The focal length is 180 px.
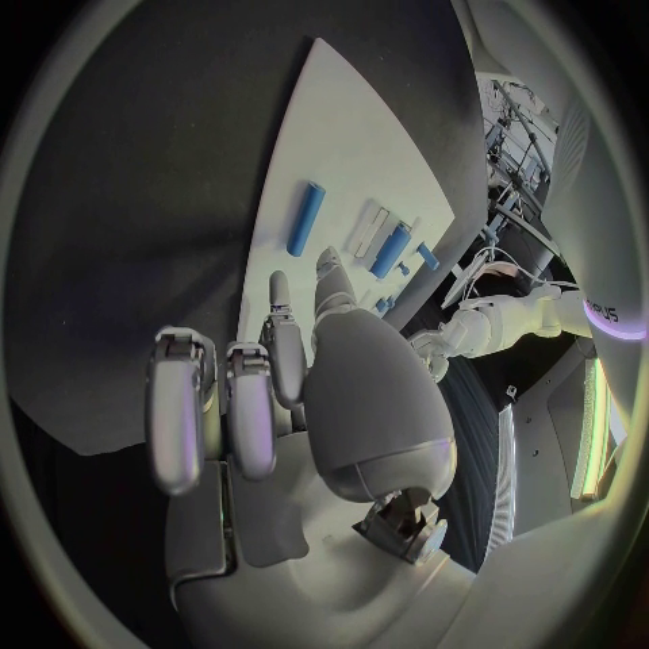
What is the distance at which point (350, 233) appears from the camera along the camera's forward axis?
7.39 inches

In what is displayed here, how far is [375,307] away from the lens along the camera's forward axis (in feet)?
1.232

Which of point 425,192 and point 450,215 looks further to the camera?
point 450,215

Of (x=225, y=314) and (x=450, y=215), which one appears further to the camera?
(x=450, y=215)

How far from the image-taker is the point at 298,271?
186 millimetres

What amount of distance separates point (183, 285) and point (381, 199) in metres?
0.203

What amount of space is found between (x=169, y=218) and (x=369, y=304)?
1.094 feet

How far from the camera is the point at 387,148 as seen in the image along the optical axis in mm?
131

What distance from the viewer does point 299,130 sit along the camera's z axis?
92mm

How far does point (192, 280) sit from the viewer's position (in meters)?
0.124

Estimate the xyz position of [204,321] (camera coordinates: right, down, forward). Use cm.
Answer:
(-11.2, -0.2, 15.8)

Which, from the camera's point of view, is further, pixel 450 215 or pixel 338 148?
pixel 450 215

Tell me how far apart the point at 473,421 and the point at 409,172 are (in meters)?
2.168

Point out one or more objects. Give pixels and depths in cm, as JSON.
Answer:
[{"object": "board", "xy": [338, 150], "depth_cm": 11.6}]

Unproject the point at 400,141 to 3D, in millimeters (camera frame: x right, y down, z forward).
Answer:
(78, -141, 132)

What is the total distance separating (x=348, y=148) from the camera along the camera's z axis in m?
0.117

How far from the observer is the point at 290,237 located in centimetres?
15.0

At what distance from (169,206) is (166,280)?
49 millimetres
